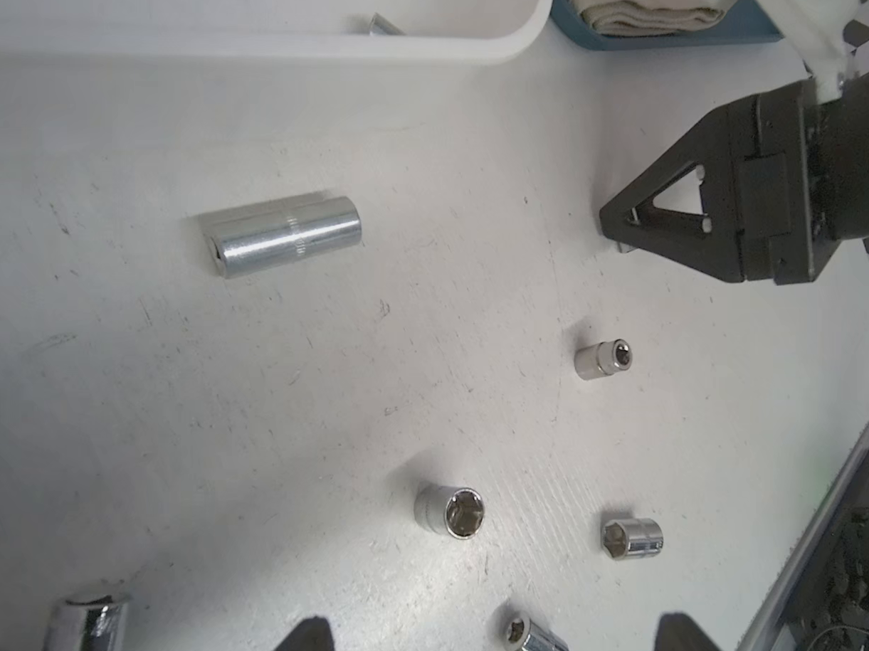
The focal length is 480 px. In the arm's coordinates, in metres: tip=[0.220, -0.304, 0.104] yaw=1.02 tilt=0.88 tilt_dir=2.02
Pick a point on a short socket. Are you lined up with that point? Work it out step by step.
Short socket: at (599, 359)
Spot straight below the gripper: (329, 556)
Gap right in the picture ≈ 0.119 m
Gap up in the picture ≈ 0.074 m
Picture right, in the arm's axes = (cos(yaw), sin(yaw)) = (cos(1.02), sin(1.02)) = (0.523, 0.852)
Picture up, in the arm's axes = (-sin(yaw), cos(yaw)) = (-0.852, 0.523)
Move = gap right × picture right + gap up × picture up = 0.119 × (0.523, 0.852) + 0.074 × (-0.852, 0.523) = (-0.001, 0.140) m
New position = tip + move = (0.220, -0.304) + (-0.001, 0.140) = (0.219, -0.164) m
Length of the move = √((-0.001)² + 0.140²) = 0.140 m
Lined up (within 0.02 m)? 0.140 ≥ 0.02, so no
